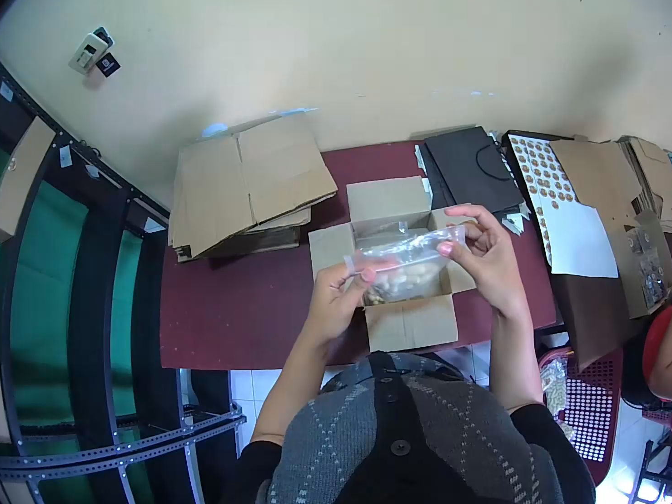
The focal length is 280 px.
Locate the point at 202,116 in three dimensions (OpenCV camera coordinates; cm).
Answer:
(-57.1, -57.1, 97.9)

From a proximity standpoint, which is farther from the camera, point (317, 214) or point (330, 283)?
point (317, 214)

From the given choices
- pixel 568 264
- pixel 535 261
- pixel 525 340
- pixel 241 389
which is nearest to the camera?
pixel 525 340

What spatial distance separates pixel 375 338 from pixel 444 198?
42.4 cm

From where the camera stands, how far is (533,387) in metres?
0.29

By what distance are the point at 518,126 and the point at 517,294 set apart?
2.734 ft

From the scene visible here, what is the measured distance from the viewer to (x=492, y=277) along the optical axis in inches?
10.61

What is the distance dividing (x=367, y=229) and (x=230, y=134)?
1.595ft

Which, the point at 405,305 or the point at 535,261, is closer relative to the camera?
the point at 405,305

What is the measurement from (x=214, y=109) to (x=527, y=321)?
3.895 feet

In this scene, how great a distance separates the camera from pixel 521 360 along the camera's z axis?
0.930ft

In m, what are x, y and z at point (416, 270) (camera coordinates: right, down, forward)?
(0.107, 0.024, 0.360)

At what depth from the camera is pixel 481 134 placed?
29.46 inches

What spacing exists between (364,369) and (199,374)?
1246 millimetres

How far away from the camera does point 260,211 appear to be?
64.0cm

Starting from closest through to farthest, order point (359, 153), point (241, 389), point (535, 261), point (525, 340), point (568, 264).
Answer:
point (525, 340) < point (568, 264) < point (535, 261) < point (359, 153) < point (241, 389)

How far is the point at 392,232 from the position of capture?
69.3 centimetres

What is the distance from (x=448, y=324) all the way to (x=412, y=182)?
358mm

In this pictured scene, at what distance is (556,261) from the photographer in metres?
0.59

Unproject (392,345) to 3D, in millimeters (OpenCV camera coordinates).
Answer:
(115, 194, 549)

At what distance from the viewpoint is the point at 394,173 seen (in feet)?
2.60

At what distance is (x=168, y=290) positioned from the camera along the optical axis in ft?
2.53
